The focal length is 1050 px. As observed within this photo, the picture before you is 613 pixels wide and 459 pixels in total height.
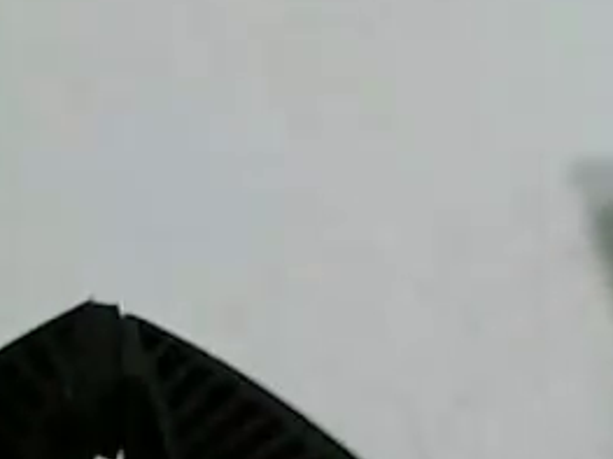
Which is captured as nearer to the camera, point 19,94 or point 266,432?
point 266,432

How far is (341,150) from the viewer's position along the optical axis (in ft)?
0.937

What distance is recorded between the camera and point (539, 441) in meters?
0.280

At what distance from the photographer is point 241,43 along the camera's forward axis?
28.8cm

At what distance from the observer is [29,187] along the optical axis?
290mm

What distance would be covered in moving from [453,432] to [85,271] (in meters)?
0.107

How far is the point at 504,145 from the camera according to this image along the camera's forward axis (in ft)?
0.930

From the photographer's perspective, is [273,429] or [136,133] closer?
[273,429]

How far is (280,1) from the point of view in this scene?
28.8 cm

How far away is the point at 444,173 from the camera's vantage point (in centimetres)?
28.4

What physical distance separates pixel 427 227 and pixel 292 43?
0.062 meters

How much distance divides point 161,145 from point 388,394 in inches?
3.55

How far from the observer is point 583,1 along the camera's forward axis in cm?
28.4

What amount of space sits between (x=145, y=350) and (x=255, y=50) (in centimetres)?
17.8

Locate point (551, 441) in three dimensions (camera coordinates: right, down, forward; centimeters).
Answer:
(6.1, 5.4, 28.0)

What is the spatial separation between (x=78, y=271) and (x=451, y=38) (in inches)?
4.69

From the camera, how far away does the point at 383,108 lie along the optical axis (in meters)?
0.285

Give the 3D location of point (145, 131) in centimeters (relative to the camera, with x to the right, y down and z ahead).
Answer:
(-4.4, -2.7, 28.9)

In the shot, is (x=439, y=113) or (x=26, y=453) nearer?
(x=26, y=453)

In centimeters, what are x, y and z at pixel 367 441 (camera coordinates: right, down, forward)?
(1.5, 5.5, 28.2)

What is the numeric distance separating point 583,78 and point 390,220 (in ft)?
0.201
